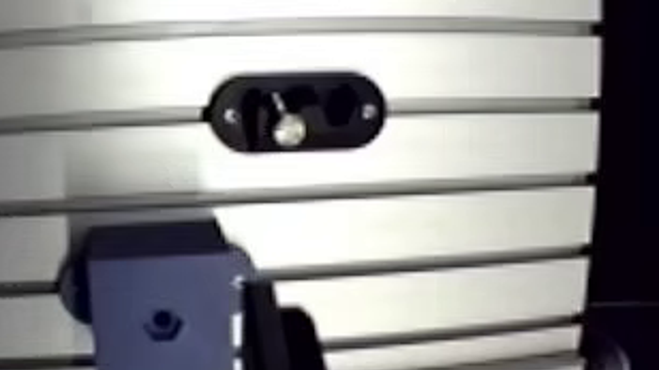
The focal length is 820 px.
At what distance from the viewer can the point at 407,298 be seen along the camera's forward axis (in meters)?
0.53

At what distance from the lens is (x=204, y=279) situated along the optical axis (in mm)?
423

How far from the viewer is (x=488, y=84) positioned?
508mm

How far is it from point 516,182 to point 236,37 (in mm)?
206

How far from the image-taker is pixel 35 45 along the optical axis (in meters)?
0.44

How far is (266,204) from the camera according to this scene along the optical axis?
1.613ft

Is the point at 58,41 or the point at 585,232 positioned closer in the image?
the point at 58,41

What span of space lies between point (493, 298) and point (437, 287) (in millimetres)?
42

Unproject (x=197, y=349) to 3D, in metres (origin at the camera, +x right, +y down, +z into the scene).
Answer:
(-0.069, 0.088, 0.427)

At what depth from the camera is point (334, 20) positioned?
483mm

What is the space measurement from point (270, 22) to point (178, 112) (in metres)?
0.08

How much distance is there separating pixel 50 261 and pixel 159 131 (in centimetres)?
10.3

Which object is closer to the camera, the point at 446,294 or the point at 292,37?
the point at 292,37

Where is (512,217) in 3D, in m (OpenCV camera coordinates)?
(0.121, 0.020, 0.531)

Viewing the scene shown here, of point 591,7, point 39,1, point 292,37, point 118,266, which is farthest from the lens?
point 591,7

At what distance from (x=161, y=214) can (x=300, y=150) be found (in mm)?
90

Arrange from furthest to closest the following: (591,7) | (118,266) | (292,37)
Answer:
(591,7), (292,37), (118,266)

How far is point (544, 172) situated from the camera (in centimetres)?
53.0

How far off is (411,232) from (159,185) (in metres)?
0.16

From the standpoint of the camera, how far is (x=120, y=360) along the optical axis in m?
0.42

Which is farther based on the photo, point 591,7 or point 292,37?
point 591,7

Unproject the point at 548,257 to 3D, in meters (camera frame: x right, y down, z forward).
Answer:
(0.152, 0.049, 0.549)

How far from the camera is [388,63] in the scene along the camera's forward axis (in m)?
0.49
